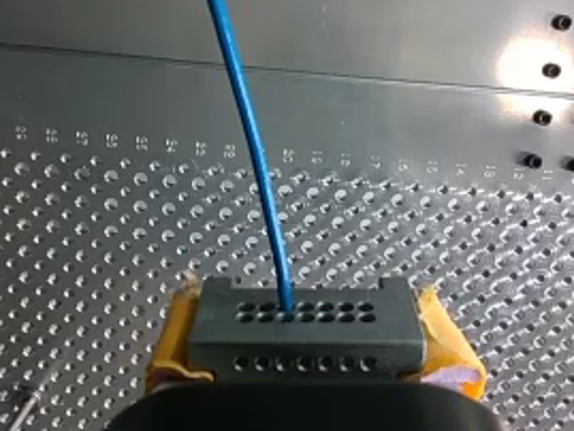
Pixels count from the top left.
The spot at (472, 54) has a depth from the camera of 41.9 cm.
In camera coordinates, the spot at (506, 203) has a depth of 45.0 cm.
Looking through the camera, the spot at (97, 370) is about 49.3 cm away.
